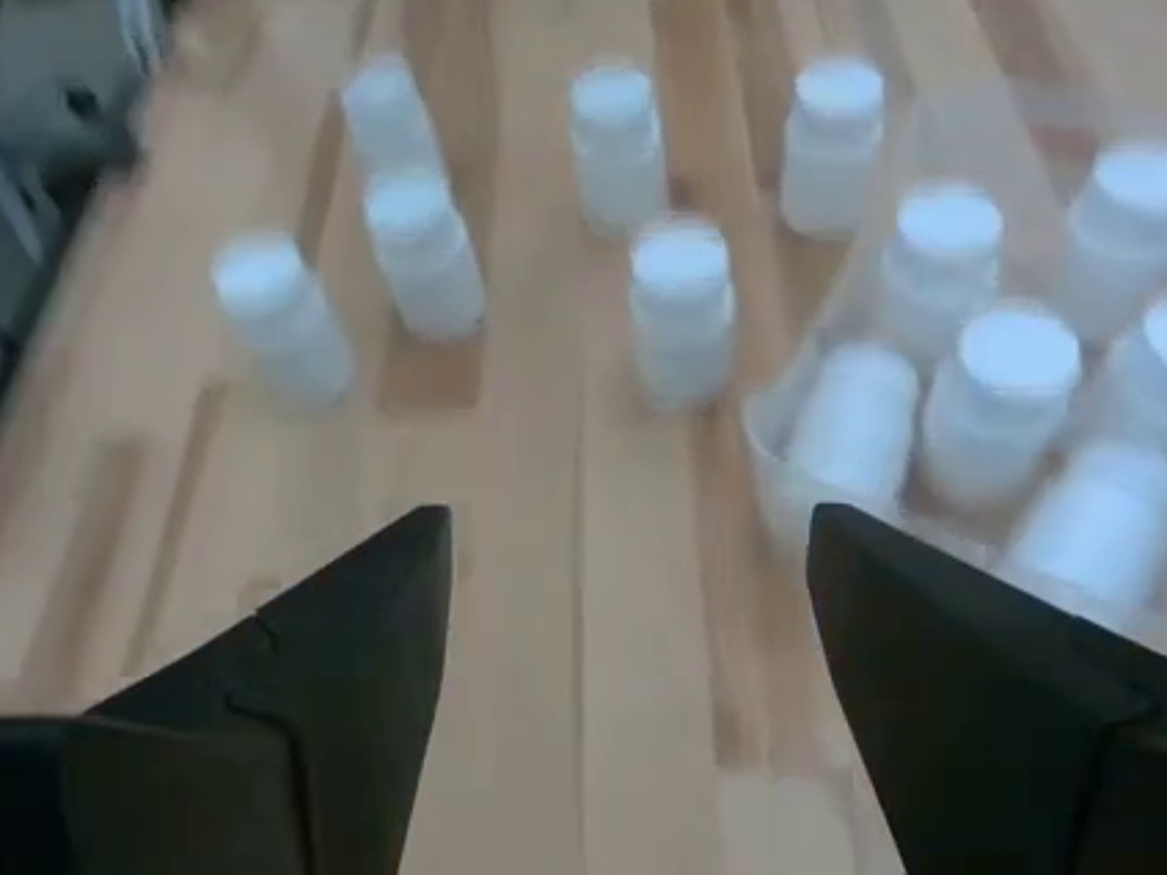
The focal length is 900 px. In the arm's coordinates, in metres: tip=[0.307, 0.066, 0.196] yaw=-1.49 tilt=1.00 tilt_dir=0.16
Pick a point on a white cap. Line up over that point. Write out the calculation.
White cap: at (615, 89)
Where the gripper would land: (673, 845)
Gap right in the picture ≈ 0.000 m
Gap up in the picture ≈ 0.280 m
Picture right, in the arm's axes = (cos(yaw), sin(yaw)) = (cos(-1.49), sin(-1.49)) = (0.081, -0.997)
Picture up, in the arm's axes = (-sin(yaw), cos(yaw)) = (0.997, 0.081)
Move = gap right × picture right + gap up × picture up = 0.000 × (0.081, -0.997) + 0.280 × (0.997, 0.081) = (0.279, 0.023) m
Target = tip + move = (0.307, 0.066) + (0.279, 0.023) = (0.586, 0.089) m
Length of the move = √(0.279² + 0.023²) = 0.280 m
Lined up to begin with (within 0.02 m)? 0.280 ≥ 0.02, so no
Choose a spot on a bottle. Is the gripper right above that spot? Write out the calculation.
Bottle: at (279, 309)
Where the gripper would land: (673, 845)
Gap right in the picture ≈ -0.137 m
Gap up in the picture ≈ 0.181 m
Picture right, in the arm's axes = (cos(yaw), sin(yaw)) = (cos(-1.49), sin(-1.49)) = (0.081, -0.997)
Picture up, in the arm's axes = (-sin(yaw), cos(yaw)) = (0.997, 0.081)
Move = gap right × picture right + gap up × picture up = -0.137 × (0.081, -0.997) + 0.181 × (0.997, 0.081) = (0.169, 0.151) m
Target = tip + move = (0.307, 0.066) + (0.169, 0.151) = (0.476, 0.217) m
Length of the move = √(0.169² + 0.151²) = 0.227 m
Lined up (within 0.02 m)? 0.227 ≥ 0.02, so no
